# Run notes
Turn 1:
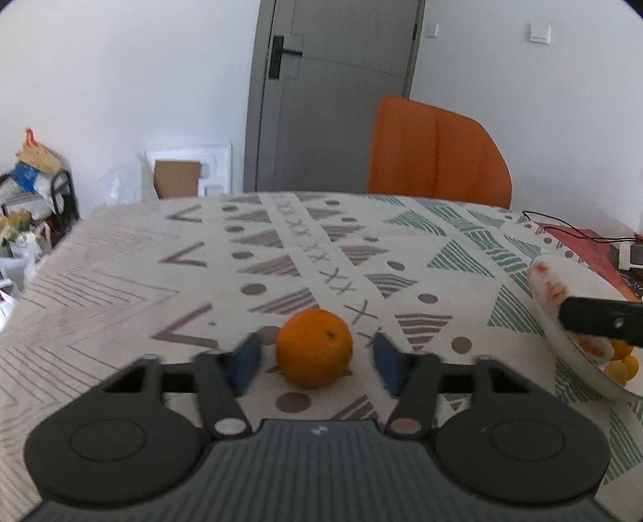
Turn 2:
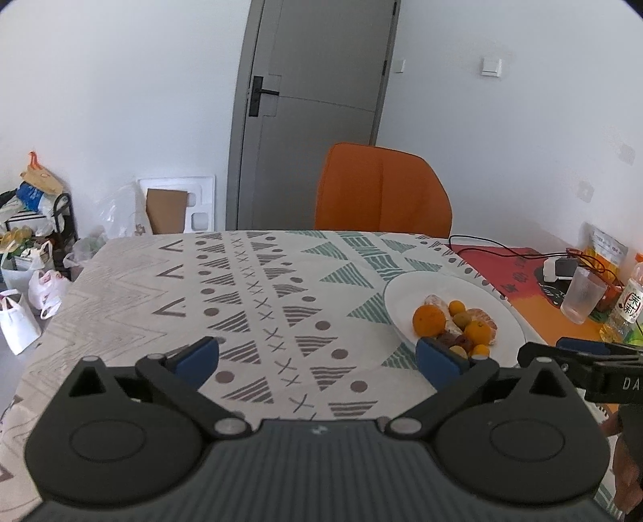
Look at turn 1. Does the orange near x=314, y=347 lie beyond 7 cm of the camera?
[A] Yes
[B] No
A
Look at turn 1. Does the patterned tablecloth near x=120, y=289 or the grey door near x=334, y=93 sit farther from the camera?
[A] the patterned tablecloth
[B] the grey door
B
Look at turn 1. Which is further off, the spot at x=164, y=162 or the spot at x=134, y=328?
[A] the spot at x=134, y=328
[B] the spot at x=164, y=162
B
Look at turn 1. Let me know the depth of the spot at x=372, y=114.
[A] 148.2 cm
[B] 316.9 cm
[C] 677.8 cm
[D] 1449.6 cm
A
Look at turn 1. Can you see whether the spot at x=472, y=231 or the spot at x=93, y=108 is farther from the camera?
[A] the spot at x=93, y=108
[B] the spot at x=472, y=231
A
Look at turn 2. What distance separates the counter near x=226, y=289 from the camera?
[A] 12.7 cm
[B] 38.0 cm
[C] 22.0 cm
B
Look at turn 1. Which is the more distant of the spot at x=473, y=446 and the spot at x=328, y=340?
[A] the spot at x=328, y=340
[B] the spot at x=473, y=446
A
